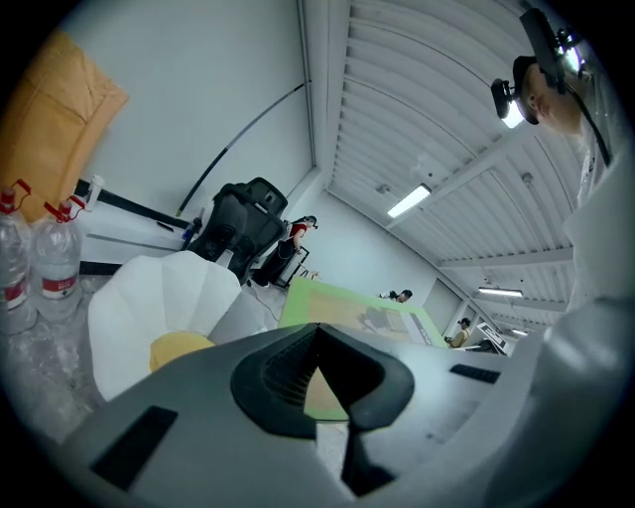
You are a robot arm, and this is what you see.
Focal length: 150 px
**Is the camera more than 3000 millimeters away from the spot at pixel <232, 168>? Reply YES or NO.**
NO

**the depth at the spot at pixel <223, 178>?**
Around 129.3 centimeters.

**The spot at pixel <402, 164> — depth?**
192.2 centimeters.

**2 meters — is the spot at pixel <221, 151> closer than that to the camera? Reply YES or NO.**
YES

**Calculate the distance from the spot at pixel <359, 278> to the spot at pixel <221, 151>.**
roughly 351.8 centimeters

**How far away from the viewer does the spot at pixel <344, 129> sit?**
The depth is 198.4 centimeters.

